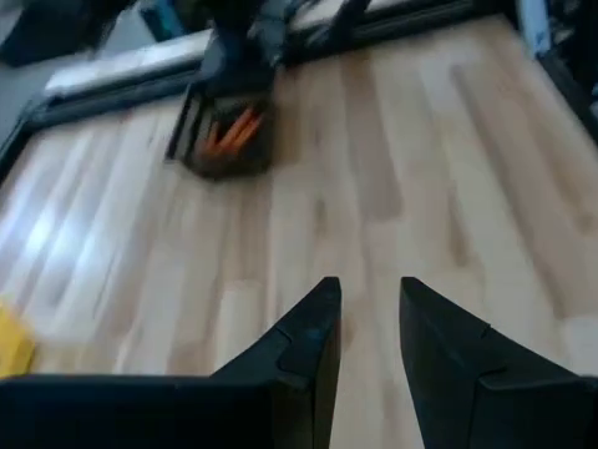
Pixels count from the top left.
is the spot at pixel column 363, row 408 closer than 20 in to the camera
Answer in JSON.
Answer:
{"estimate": true}
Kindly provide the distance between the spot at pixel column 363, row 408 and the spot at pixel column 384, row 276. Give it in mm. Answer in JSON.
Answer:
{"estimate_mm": 108}
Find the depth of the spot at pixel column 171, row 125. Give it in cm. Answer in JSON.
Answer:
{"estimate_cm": 58.9}
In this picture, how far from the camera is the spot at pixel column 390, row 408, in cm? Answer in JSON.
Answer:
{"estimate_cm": 27.6}
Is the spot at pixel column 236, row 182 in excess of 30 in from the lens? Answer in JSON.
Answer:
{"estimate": false}
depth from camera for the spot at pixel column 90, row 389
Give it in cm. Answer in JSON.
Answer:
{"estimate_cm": 3.6}
